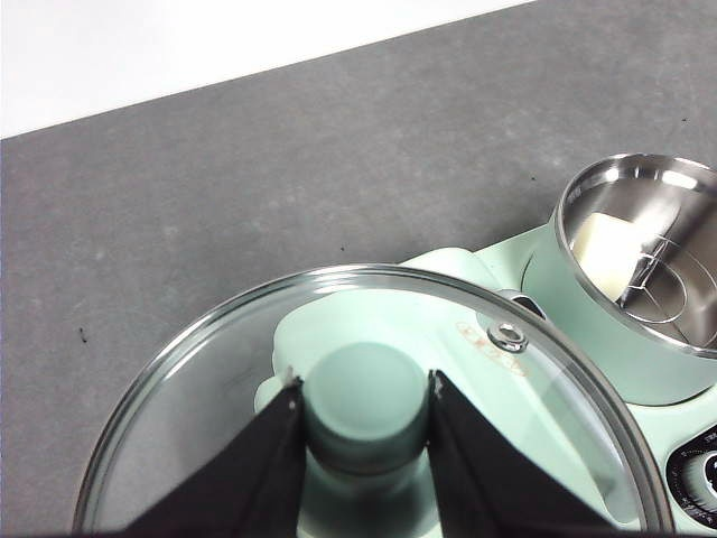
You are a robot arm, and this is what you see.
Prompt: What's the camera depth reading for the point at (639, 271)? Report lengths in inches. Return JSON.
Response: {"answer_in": 15}

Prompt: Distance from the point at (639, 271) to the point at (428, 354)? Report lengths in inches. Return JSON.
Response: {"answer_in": 11}

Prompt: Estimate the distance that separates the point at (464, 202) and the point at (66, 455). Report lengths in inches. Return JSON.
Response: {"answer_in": 16}

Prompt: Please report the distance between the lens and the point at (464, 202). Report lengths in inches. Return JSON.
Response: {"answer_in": 20}

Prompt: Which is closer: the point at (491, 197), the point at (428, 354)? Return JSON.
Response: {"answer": "point at (428, 354)"}

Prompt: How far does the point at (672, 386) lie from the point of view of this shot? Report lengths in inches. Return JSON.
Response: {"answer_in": 12}

